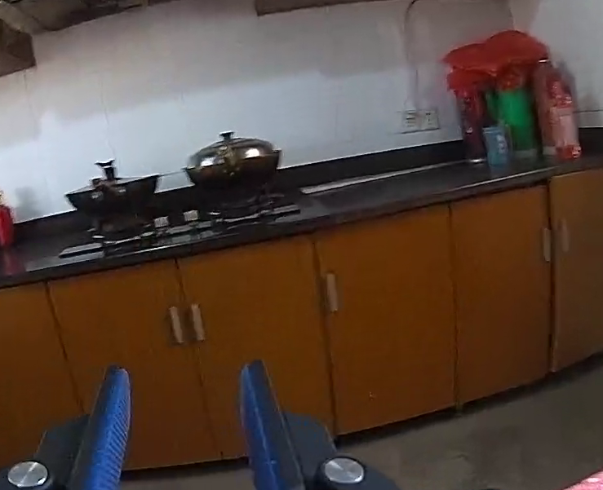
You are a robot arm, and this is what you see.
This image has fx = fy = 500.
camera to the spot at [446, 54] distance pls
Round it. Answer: 1.9 m
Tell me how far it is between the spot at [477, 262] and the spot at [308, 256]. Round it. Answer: 0.5 m
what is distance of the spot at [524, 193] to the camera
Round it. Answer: 1.5 m
